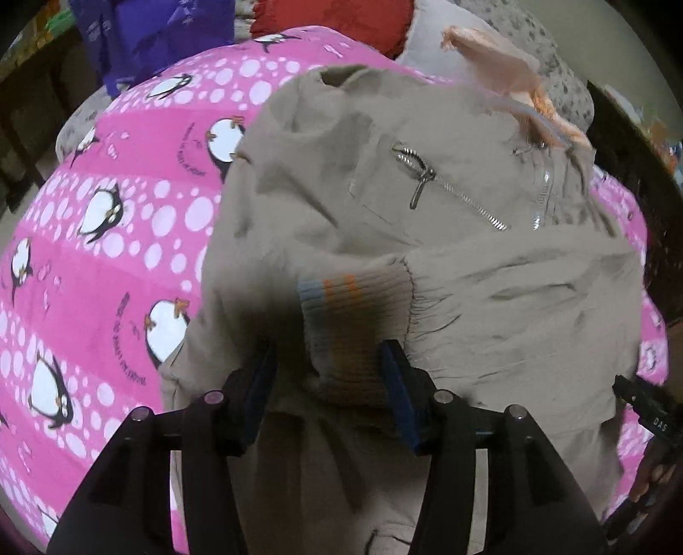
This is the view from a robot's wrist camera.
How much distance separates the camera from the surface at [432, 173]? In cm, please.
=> 14.1 centimetres
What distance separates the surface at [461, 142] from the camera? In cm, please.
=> 14.6 centimetres
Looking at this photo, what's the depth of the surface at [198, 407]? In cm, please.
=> 6.7 centimetres
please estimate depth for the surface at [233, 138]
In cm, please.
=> 15.8 centimetres
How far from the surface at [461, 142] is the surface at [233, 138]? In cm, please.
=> 15.9 centimetres
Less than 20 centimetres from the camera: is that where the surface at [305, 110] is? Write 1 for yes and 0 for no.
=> 1
